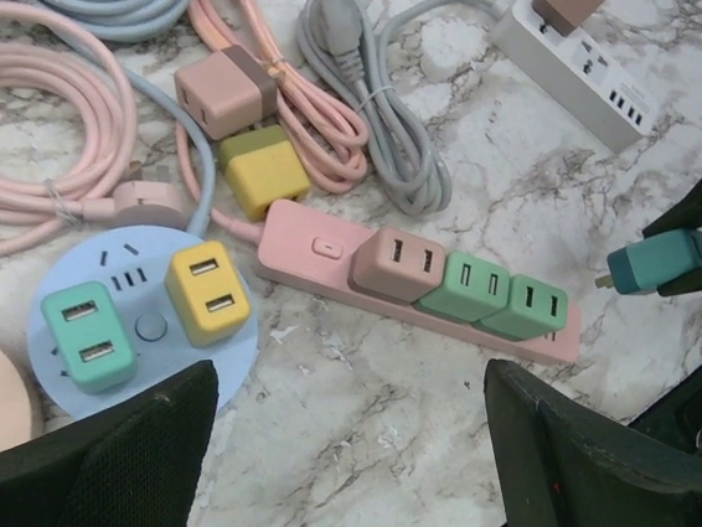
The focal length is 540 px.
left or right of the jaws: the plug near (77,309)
Left, judging by the image.
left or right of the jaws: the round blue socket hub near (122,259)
Left, judging by the image.
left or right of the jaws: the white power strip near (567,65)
Right, judging by the image.
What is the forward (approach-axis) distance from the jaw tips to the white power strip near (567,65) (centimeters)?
Close to 34.4 cm.
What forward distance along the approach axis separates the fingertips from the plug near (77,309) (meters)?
Close to 0.058 m.
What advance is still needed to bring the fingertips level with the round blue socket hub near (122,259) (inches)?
Around 4.3 in to go.
